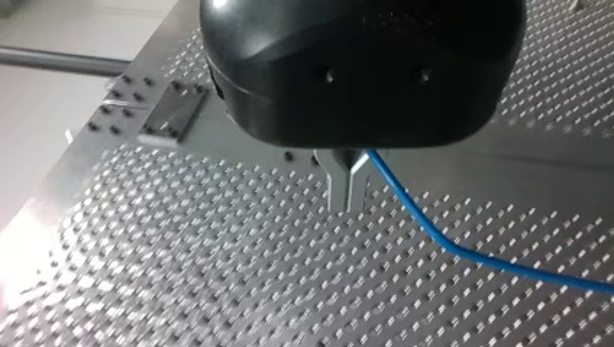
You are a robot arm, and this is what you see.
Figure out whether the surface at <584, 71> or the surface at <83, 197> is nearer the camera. The surface at <83, 197>.
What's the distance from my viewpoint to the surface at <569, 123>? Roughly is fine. Approx. 50 centimeters.
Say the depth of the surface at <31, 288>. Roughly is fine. Approx. 40 centimeters.
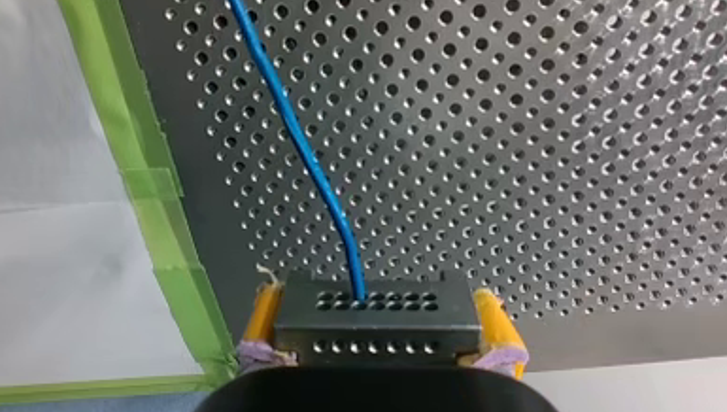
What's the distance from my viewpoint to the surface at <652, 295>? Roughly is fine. Approx. 46 centimeters.
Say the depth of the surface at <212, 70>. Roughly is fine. Approx. 38 centimeters.
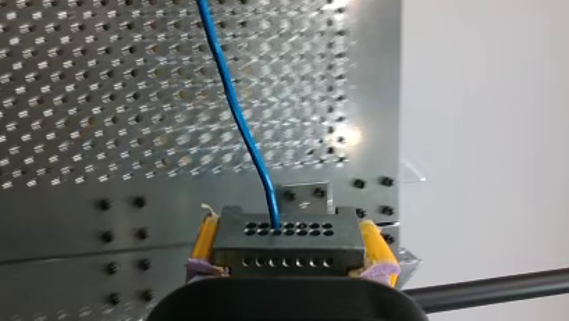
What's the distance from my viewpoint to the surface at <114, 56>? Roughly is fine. Approx. 37 centimeters.
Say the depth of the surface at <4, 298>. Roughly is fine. Approx. 37 centimeters.
